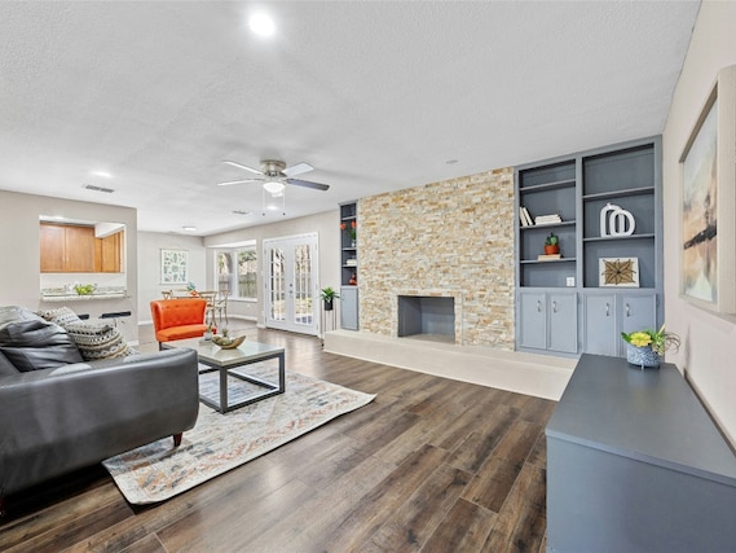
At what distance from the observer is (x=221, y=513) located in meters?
1.74

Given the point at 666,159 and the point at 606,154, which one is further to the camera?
the point at 606,154

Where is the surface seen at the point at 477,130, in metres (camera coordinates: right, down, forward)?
(0.96, -1.28, 3.03)

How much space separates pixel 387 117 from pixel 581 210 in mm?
2372

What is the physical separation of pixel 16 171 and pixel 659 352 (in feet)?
20.7

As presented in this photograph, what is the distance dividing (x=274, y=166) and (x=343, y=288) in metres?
2.80

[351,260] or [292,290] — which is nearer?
[351,260]

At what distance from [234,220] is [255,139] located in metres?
4.78

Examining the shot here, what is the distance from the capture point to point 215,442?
241cm

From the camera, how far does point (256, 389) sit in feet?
11.5

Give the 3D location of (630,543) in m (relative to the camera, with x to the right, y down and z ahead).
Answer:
(0.82, 0.83, 1.09)

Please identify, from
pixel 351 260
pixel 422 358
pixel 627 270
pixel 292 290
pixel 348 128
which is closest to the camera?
pixel 348 128

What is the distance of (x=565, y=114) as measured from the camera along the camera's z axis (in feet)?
9.13

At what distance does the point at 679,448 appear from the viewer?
1.10 metres

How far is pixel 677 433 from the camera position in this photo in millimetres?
1217

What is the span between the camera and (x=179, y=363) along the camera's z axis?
220 cm

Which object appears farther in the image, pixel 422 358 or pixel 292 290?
pixel 292 290

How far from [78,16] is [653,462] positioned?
2.98 meters

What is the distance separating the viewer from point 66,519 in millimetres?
1659

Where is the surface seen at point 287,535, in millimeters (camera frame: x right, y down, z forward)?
(-381, 1219, 1598)

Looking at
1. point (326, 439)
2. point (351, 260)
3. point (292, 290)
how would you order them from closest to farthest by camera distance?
point (326, 439) → point (351, 260) → point (292, 290)

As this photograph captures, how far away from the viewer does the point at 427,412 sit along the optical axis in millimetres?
3033

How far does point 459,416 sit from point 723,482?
211 cm
